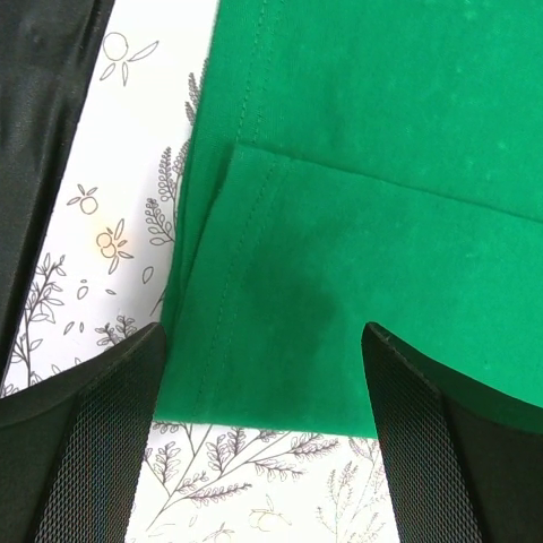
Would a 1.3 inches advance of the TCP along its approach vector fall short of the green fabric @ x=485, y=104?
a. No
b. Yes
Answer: b. Yes
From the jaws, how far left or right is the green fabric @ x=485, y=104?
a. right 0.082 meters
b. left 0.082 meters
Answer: a. right 0.082 meters
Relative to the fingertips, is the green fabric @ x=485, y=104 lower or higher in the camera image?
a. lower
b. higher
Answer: b. higher
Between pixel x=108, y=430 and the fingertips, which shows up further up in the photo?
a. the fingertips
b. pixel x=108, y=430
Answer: a. the fingertips
